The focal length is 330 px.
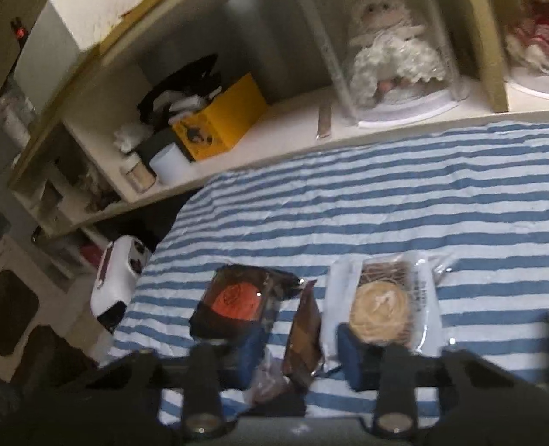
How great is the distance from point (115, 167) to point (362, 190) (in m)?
0.56

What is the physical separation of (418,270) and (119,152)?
0.67 metres

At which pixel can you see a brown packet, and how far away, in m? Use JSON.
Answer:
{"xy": [305, 342], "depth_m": 0.181}

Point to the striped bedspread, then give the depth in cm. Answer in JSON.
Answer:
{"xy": [453, 202], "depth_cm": 24.7}

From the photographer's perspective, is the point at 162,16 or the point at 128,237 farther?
the point at 128,237

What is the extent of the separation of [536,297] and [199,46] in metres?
0.79

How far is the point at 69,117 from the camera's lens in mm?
557

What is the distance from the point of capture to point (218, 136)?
55.7cm

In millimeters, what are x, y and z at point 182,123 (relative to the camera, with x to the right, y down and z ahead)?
(-169, -183, 560)

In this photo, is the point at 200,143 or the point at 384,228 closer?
the point at 384,228

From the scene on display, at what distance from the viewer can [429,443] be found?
0.04m

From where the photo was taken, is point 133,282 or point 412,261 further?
point 133,282

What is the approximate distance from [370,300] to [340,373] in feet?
0.19

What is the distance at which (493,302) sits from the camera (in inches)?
7.12

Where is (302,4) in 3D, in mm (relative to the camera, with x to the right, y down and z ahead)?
(28, -262, 322)

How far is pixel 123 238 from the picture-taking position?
0.66m

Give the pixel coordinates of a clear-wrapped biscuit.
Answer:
[382, 312]

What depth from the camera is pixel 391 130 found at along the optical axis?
1.188ft

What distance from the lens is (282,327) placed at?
25.3 centimetres

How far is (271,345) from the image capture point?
0.25m
